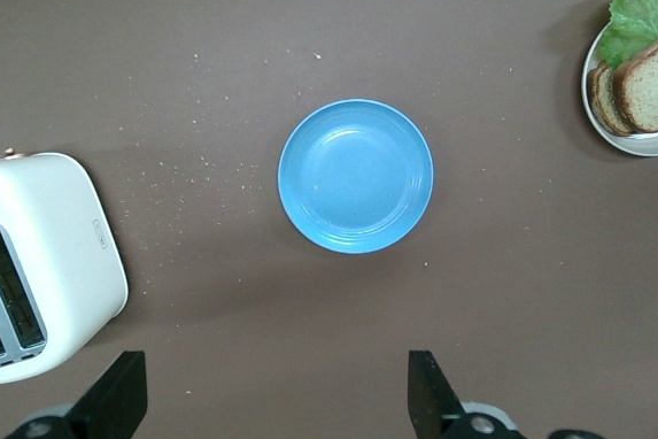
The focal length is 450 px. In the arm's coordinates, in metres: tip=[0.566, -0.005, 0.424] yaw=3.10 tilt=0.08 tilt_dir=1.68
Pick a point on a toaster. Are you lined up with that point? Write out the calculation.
Toaster: at (31, 279)
Where the gripper would land: (295, 186)
Offset right in the picture ≈ -0.257 m
Offset up in the picture ≈ -0.061 m
Picture right, in the arm's axes = (cos(yaw), sin(yaw)) = (cos(3.10), sin(3.10)) = (-0.999, 0.042)
Picture up, in the arm's axes = (-sin(yaw), cos(yaw)) = (-0.042, -0.999)
Move = offset right × picture right + offset up × picture up = -0.257 × (-0.999, 0.042) + (-0.061) × (-0.042, -0.999) = (0.259, 0.050) m
Target = tip + move = (0.566, -0.005) + (0.259, 0.050) = (0.825, 0.045) m
Distance to move = √(0.259² + 0.050²) = 0.264 m
Lined up (within 0.02 m)? 0.264 ≥ 0.02, so no
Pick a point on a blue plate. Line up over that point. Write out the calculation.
Blue plate: at (355, 172)
Where the gripper would land: (295, 186)
Offset right in the picture ≈ 0.079 m
Offset up in the picture ≈ 0.014 m
Picture right, in the arm's axes = (cos(yaw), sin(yaw)) = (cos(3.10), sin(3.10)) = (-0.999, 0.042)
Picture up, in the arm's axes = (-sin(yaw), cos(yaw)) = (-0.042, -0.999)
Move = offset right × picture right + offset up × picture up = 0.079 × (-0.999, 0.042) + 0.014 × (-0.042, -0.999) = (-0.080, -0.011) m
Target = tip + move = (0.566, -0.005) + (-0.080, -0.011) = (0.486, -0.016) m
Distance to move = √((-0.080)² + (-0.011)²) = 0.081 m
Already lined up (within 0.02 m)? 0.081 ≥ 0.02, so no
